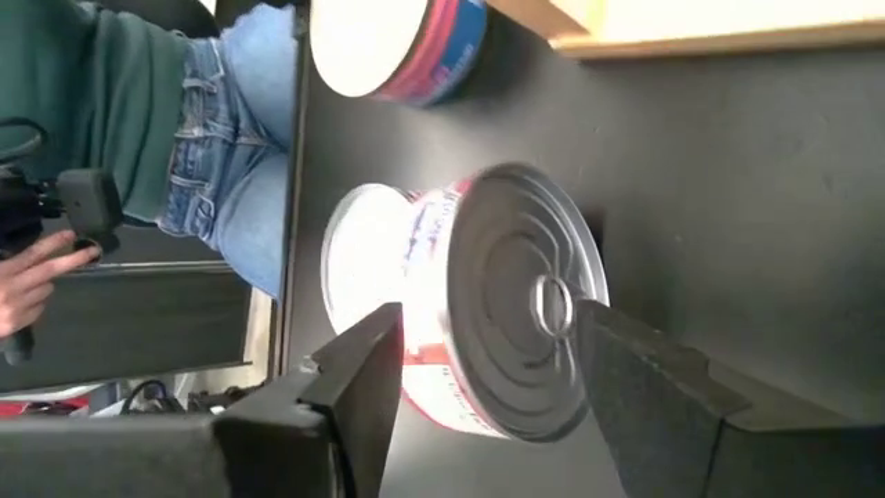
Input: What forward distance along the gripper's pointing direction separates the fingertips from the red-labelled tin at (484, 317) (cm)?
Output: 1cm
